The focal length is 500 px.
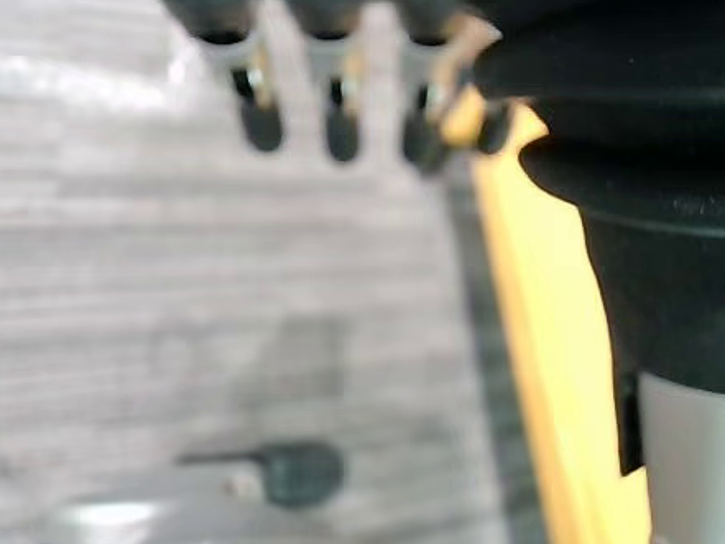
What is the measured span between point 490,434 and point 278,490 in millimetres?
275

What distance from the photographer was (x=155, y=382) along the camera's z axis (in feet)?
1.749

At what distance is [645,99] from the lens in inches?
2.08

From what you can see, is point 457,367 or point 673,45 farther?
point 457,367

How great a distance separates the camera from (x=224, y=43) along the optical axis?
12.4 cm

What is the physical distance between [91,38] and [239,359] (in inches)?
17.82

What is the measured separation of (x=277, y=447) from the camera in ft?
1.814

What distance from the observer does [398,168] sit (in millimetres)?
730

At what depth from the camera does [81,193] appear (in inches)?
22.30

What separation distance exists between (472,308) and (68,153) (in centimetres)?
54.3

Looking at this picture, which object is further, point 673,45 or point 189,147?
point 189,147

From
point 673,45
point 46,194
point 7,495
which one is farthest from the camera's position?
point 46,194

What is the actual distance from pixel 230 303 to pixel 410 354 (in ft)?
0.764

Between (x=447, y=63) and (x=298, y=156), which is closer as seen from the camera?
(x=447, y=63)

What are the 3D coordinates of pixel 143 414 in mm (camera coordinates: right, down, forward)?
(-225, 147, 520)

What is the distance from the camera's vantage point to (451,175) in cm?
76.0

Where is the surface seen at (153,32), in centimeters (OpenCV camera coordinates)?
(-28.1, -32.4, 66.6)

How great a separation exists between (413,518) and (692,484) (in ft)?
1.863

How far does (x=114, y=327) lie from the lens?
53.6 centimetres

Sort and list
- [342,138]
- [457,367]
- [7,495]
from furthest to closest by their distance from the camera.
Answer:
[457,367]
[7,495]
[342,138]

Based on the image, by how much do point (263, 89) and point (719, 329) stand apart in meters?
0.132

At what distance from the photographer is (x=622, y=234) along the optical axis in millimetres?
67

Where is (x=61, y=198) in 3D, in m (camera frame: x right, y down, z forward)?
(-0.337, -0.083, 0.558)
